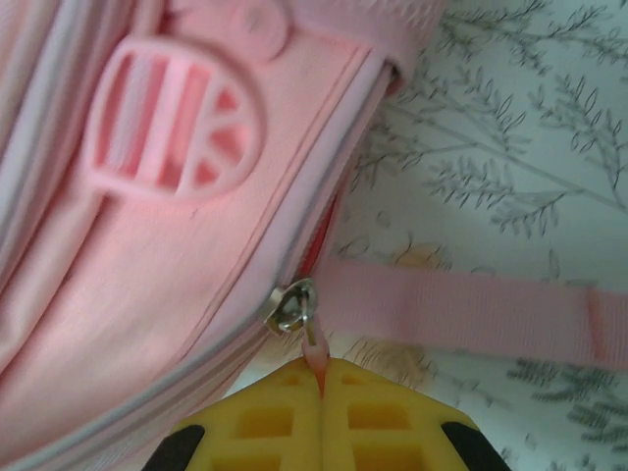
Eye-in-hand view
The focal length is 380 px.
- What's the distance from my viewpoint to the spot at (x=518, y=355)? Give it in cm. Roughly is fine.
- about 13 centimeters
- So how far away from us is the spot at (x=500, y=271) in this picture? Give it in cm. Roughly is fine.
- about 14 centimeters
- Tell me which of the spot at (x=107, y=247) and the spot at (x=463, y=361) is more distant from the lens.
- the spot at (x=463, y=361)
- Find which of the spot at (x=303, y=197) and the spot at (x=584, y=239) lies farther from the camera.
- the spot at (x=584, y=239)
